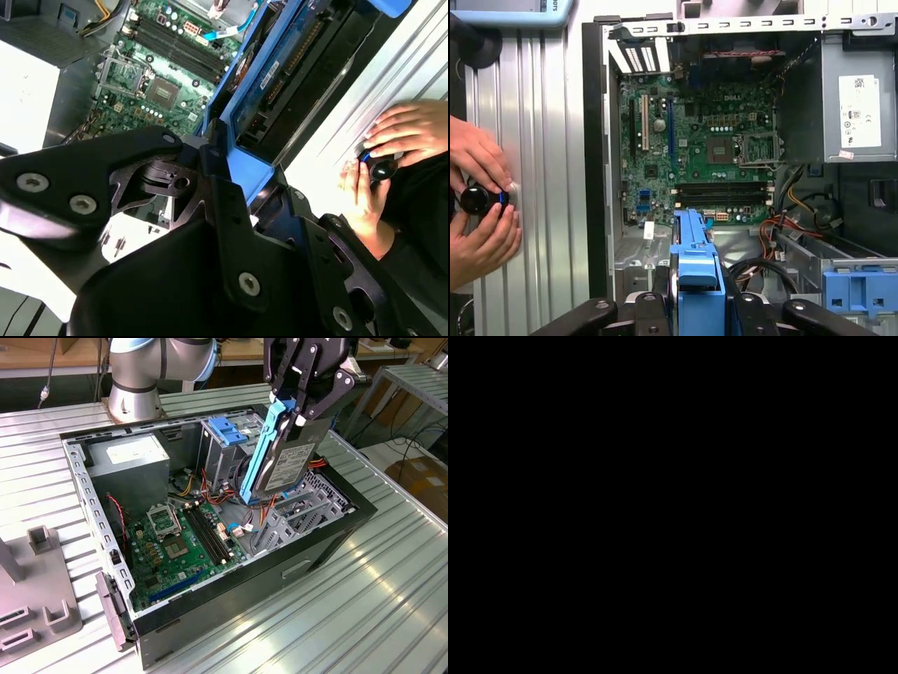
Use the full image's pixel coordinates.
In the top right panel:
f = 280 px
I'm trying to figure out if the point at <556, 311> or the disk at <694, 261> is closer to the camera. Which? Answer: Of the point at <556, 311> and the disk at <694, 261>, the lower depth value goes to the disk at <694, 261>.
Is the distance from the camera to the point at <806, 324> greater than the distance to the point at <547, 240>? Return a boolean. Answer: False
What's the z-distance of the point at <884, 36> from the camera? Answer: In camera coordinates, the point at <884, 36> has a depth of 11.3 inches.
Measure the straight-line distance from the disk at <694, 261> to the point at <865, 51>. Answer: The segment joining the disk at <694, 261> and the point at <865, 51> has a length of 12.2 inches.
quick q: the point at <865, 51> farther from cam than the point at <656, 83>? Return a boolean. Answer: False
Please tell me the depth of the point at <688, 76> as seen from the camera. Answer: The point at <688, 76> lies at roughly 17.2 inches from the camera.
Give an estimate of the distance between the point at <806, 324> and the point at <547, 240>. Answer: Measured point to point, the point at <806, 324> and the point at <547, 240> are 18.4 inches apart.
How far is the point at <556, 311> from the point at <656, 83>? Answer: The distance from the point at <556, 311> to the point at <656, 83> is 16.7 inches.
